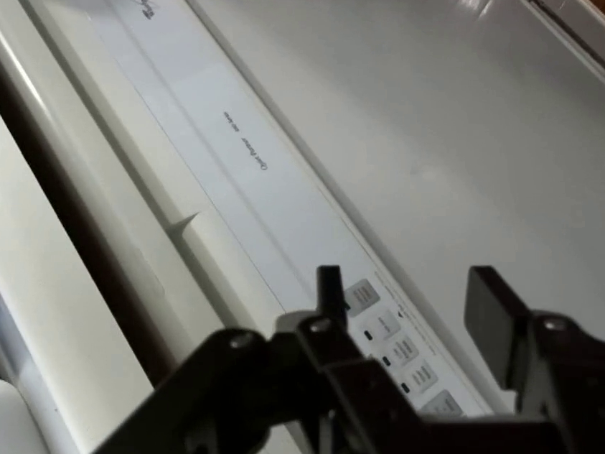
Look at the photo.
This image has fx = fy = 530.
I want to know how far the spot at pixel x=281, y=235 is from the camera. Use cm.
Approx. 33.3cm

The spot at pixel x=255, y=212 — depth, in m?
Approx. 0.336m

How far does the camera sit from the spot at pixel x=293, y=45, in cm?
Approx. 45.1cm

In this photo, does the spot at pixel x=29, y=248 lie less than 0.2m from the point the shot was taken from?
No

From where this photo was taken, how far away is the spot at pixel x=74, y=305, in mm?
Approx. 236mm

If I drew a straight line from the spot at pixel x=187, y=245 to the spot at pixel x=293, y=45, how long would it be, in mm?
Approx. 220mm

